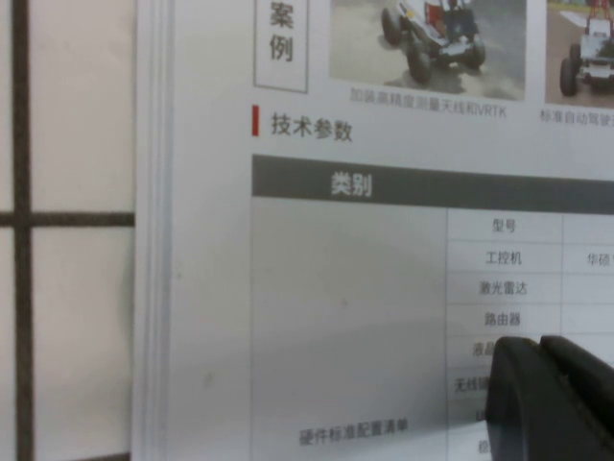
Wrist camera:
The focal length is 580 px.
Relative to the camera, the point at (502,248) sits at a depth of 138mm.
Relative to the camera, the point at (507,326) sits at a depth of 137mm.
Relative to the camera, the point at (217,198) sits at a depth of 120mm.
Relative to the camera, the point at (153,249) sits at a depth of 116mm.
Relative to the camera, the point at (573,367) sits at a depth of 97mm.
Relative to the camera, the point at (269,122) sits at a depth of 123mm.
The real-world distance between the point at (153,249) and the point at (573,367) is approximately 80mm.
